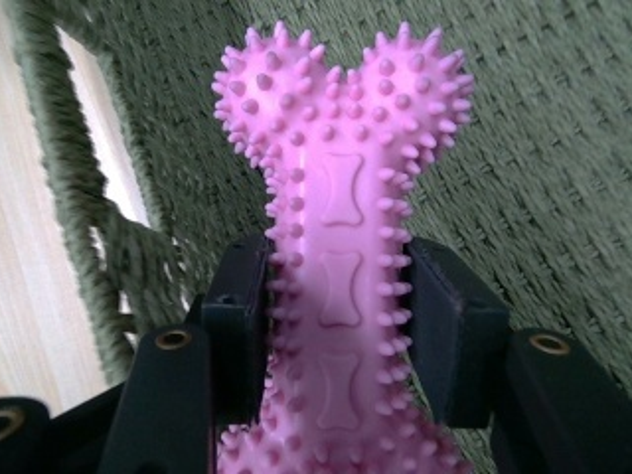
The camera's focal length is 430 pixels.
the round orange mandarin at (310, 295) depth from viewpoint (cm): Not in this picture.
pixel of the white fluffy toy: Not in the image.
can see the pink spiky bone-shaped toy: Yes.
